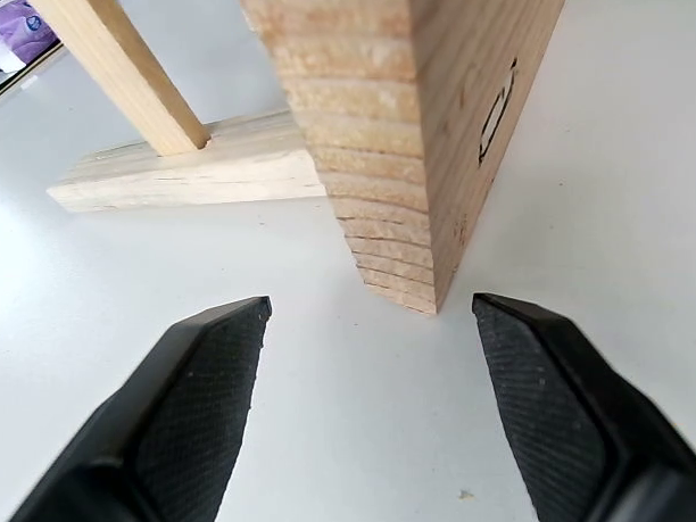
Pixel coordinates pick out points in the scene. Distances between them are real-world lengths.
For the log: distance between pixel column 402, row 382 and pixel column 375, row 175? Answer: ~2.5 inches.
Need depth of pixel column 235, row 435 from the camera. Answer: ~3.1 inches.
Is it the case that pixel column 375, row 175 is closer to the camera than pixel column 97, row 156? Answer: Yes.
camera to pixel column 402, row 382 distance pls Answer: ~4.1 inches.
Need the camera-distance difference: pixel column 396, row 270 minus pixel column 167, row 398. Answer: ~1.7 inches.
distance pixel column 504, row 383 and pixel column 396, row 270 Answer: ~1.6 inches.
Is distance camera to pixel column 504, row 383 smaller than 2 inches? Answer: No.
